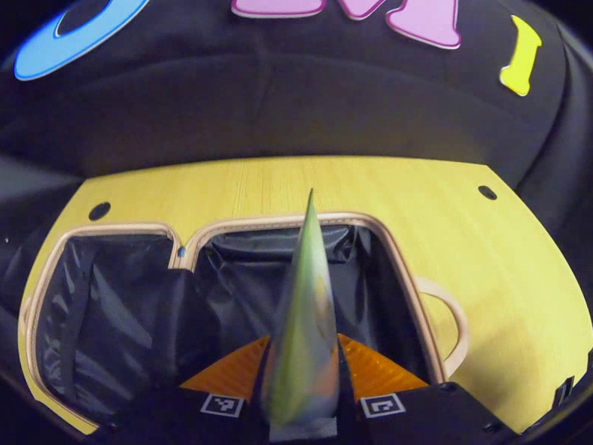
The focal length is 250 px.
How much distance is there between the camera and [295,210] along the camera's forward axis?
387mm

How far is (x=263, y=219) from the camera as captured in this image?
265 millimetres

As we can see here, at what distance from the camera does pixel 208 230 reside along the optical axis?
0.849 feet

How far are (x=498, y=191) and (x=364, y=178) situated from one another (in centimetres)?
40.3

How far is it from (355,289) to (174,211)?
0.317 metres

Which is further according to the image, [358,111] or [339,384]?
[358,111]

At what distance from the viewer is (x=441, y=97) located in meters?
0.343

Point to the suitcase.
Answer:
[50, 267]

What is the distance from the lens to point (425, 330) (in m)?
0.159

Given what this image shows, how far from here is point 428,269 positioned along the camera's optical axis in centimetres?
31.3

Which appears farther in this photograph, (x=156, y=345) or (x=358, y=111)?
(x=358, y=111)

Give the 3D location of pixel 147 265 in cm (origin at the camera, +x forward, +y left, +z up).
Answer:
(23.9, 17.4, -5.6)

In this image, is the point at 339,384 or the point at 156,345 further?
the point at 156,345

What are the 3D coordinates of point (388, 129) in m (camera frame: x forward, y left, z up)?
(0.423, -0.182, 0.211)

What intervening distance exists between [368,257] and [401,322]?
9.8cm

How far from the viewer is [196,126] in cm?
35.8

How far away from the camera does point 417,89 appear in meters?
0.330

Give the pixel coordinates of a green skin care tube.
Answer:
(302, 321)

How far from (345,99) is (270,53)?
15.7 centimetres
